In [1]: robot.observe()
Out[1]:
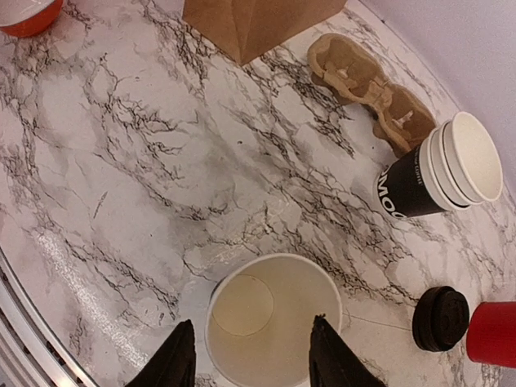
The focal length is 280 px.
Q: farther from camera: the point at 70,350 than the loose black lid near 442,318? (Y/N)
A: N
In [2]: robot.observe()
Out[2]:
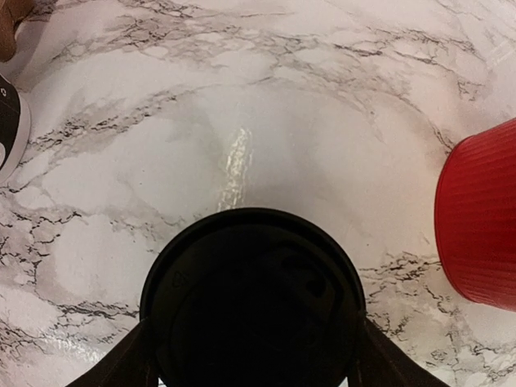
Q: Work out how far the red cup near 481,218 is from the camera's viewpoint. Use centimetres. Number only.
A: 9.9
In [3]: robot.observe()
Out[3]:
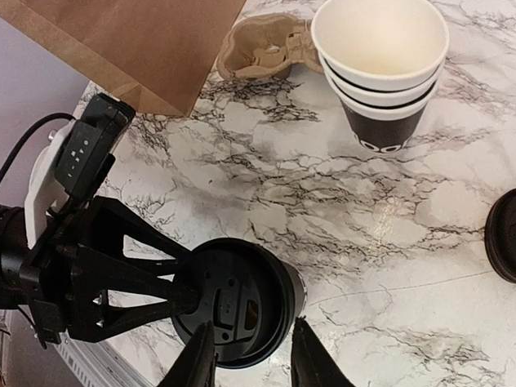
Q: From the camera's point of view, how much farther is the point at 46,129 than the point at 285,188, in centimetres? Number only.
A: 23.3
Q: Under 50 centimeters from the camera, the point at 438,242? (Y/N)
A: Y
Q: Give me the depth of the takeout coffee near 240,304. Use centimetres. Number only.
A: 15.5
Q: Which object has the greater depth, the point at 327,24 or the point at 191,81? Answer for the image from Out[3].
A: point at 191,81
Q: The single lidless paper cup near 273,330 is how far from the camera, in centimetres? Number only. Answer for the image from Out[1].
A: 23.1
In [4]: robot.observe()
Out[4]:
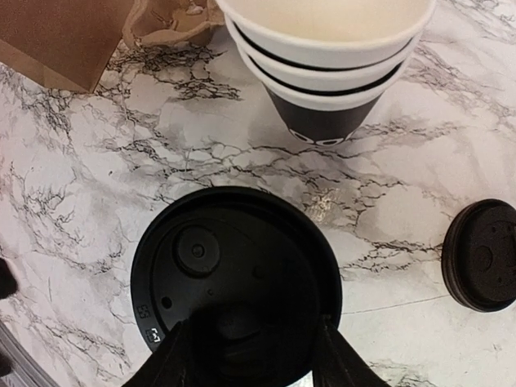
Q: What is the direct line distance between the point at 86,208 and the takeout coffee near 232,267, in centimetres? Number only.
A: 22.7
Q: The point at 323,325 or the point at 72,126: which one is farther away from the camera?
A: point at 72,126
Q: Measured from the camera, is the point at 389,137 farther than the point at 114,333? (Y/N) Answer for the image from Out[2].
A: Y
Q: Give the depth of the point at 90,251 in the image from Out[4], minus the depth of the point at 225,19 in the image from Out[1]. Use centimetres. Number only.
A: -4.1
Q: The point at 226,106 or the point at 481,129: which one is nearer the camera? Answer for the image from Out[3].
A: point at 481,129
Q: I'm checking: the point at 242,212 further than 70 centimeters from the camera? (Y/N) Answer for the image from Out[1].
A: N
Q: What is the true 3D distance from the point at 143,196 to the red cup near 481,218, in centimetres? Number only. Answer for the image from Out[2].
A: 15.6
